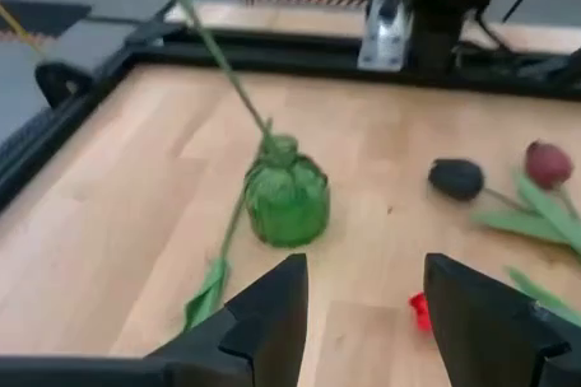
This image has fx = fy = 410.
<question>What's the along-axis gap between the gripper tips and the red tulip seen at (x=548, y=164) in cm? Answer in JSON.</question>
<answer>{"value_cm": 25.3}</answer>
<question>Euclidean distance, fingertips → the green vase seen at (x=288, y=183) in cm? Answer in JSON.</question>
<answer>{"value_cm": 20.4}</answer>
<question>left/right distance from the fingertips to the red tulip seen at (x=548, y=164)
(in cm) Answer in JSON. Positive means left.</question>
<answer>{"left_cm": -17.9}</answer>
